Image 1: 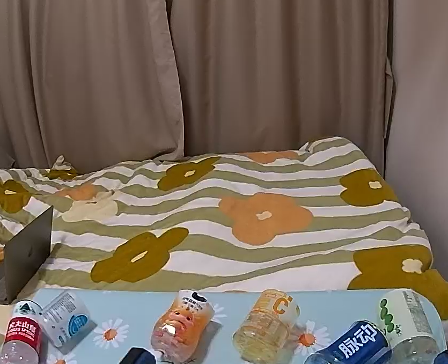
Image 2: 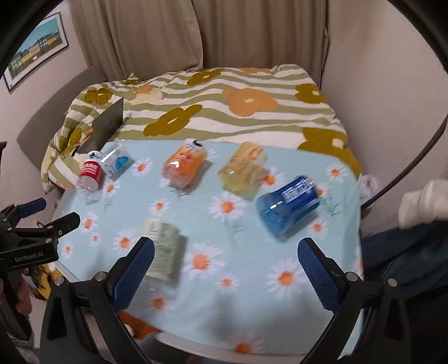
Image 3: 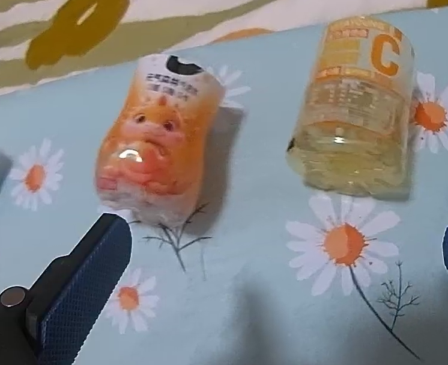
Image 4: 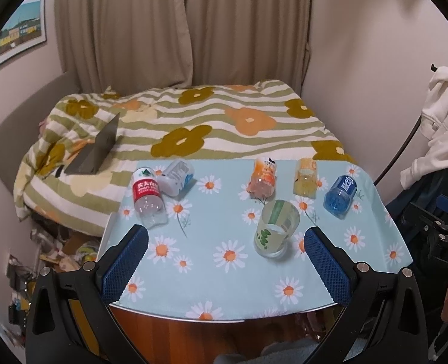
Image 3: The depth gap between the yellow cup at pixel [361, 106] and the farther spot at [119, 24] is 0.39 m.
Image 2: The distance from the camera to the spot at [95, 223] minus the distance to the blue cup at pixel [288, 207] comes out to 0.08 m.
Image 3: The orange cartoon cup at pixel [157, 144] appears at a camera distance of 0.18 m.
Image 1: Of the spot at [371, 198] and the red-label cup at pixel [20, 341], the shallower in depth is the red-label cup at pixel [20, 341].
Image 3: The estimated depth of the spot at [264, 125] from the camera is 0.23 m.
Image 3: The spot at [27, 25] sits 0.69 m from the camera.
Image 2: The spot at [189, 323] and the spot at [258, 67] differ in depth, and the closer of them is the spot at [189, 323].
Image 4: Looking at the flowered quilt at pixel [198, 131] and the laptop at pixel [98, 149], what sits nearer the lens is the laptop.
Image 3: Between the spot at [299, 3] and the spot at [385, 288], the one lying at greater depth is the spot at [299, 3].
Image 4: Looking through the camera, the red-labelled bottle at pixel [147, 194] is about 0.35 m away.
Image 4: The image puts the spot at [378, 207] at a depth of 0.36 m.
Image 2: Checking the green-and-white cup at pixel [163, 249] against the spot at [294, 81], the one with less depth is the green-and-white cup at pixel [163, 249].
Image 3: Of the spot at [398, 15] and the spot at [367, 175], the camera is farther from the spot at [398, 15].
